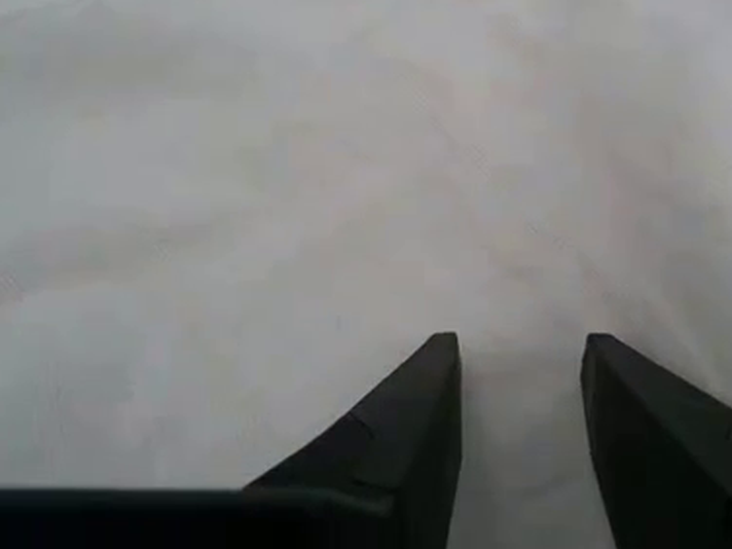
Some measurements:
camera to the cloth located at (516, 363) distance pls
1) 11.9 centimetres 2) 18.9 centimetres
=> 1
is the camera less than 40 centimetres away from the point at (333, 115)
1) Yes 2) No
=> 1
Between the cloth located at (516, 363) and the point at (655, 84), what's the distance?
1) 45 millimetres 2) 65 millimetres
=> 2
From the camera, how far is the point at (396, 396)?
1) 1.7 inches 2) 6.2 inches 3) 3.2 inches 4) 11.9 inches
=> 3
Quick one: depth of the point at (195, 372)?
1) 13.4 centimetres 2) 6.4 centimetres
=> 1
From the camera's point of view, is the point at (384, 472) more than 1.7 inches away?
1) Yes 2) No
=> 1
